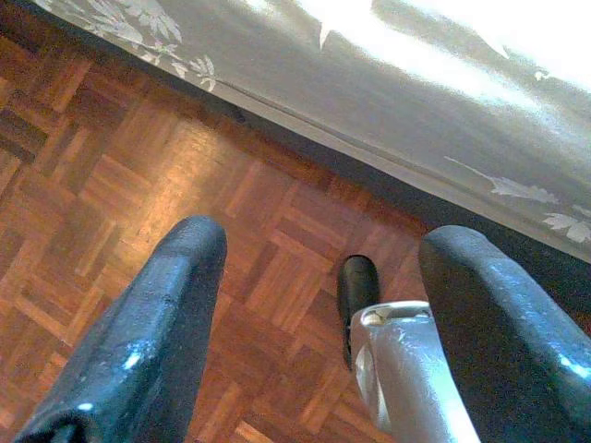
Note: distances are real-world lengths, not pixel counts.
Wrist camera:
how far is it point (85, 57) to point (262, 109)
Approx. 54 centimeters.

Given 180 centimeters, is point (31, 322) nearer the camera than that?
Yes.

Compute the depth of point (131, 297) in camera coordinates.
Approx. 6 centimeters.

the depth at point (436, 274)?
Approx. 10 centimeters.

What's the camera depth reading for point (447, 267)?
Approx. 9 centimeters.

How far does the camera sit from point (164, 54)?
Approx. 47 centimeters.

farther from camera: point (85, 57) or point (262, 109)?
Point (85, 57).

